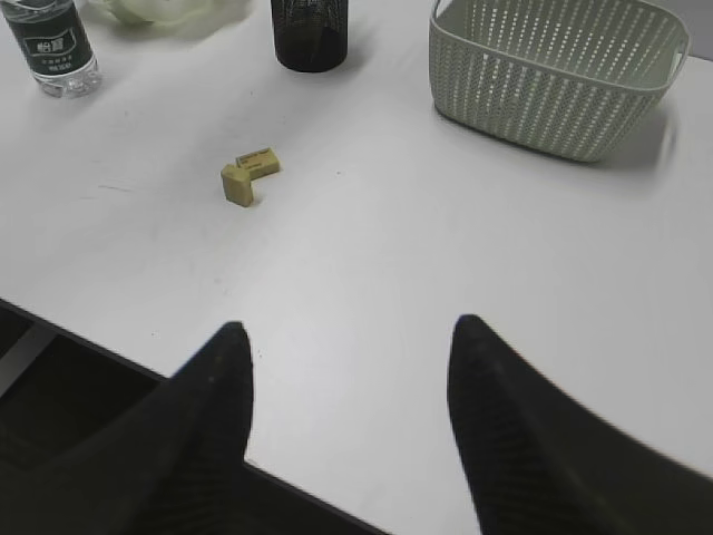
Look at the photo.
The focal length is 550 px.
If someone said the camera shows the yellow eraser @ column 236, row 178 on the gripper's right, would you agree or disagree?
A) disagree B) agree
A)
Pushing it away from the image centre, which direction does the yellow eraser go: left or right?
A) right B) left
B)
